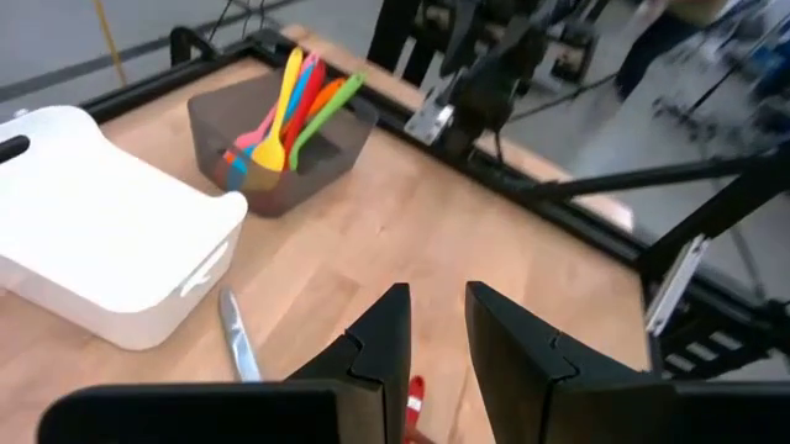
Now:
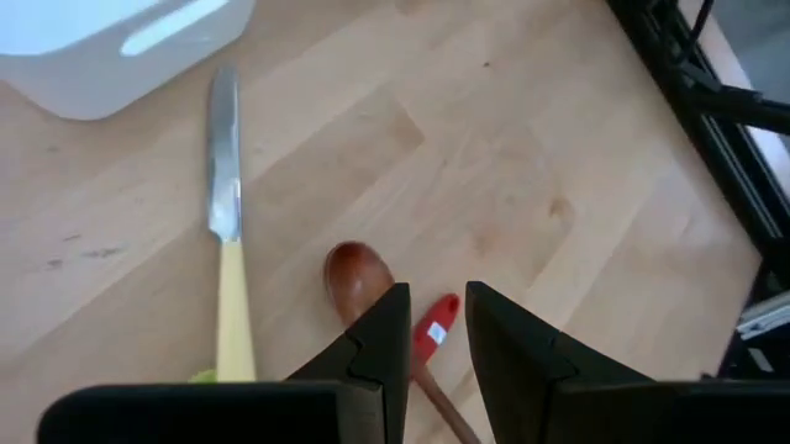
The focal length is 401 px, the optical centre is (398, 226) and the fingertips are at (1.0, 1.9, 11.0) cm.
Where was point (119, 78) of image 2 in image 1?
[173, 313]
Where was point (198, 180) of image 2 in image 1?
[224, 361]
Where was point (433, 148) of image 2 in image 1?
[368, 289]
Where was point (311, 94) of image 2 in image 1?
[280, 285]
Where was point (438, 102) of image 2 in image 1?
[360, 261]
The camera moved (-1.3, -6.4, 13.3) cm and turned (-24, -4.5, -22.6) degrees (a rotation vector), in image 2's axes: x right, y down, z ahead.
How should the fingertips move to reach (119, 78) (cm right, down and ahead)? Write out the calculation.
Match in image 1: (173, 313)
Lens distortion: small
Corrected for the turn = (173, 313) rotated by (24, 4.5, 22.6) degrees = (221, 58)
Shift in x = 221 - 119 = 102 px
Pixels from centre = 221 - 398 = -177 px
Depth = (focal length * move right - pixels from centre * move ahead) / shift = (401 * (-1.3) - (-177) * 13.3) / 102 = (-521.3 - (-2354.1)) / 102 = 1832.8 / 102 = 18.0 cm
Right of the camera ~ -12.7 cm
Down from the camera ~ -6.7 cm
Offset = (right, down, depth) - fingertips = (-12.7, -6.7, 18.0) - (1.0, 1.9, 11.0) = (-13.7, -8.6, 7.0) cm
Between the fingers? no
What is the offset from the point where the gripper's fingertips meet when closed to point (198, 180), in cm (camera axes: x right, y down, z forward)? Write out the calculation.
Match in image 1: (224, 361)
Lens distortion: small
Corrected for the turn = (224, 361) rotated by (24, 4.5, 22.6) degrees = (258, 124)
Shift in x = 258 - 198 = 60 px
Pixels from centre = 258 - 398 = -140 px
Depth = (focal length * move right - pixels from centre * move ahead) / shift = (401 * (-1.3) - (-140) * 13.3) / 60 = (-521.3 - (-1862)) / 60 = 1340.7 / 60 = 22.3 cm
Right of the camera = (x - centre x) * depth / focal length = (198 - 398) * 22.3 / 401 = -11.1 cm
Down from the camera = (y - centre y) * depth / focal length = (180 - 226) * 22.3 / 401 = -2.6 cm
Offset = (right, down, depth) - fingertips = (-11.1, -2.6, 22.3) - (1.0, 1.9, 11.0) = (-12.1, -4.5, 11.3) cm
Between the fingers? no
